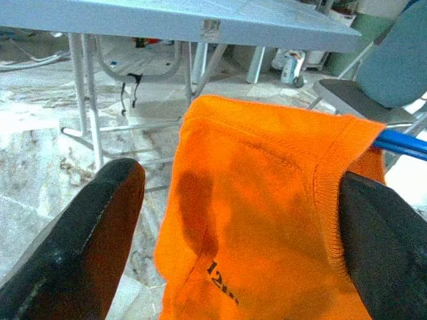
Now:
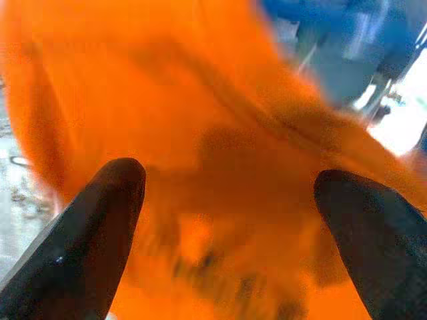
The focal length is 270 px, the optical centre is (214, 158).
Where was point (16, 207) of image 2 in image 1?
[64, 171]
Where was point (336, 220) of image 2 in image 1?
on the gripper
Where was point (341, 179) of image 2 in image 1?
on the gripper
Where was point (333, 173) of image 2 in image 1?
on the gripper
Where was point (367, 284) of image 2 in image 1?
on the gripper
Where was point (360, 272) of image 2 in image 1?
on the gripper
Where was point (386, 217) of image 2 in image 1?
on the gripper
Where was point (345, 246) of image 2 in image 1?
on the gripper
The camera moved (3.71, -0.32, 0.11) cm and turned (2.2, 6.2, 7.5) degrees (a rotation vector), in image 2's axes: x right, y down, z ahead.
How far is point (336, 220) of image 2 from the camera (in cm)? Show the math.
Match in image 1: it moves with the camera, so can't triangulate
Depth ~ 8.8 cm
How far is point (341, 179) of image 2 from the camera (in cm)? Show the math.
Match in image 1: it moves with the camera, so can't triangulate
Depth ~ 8.7 cm
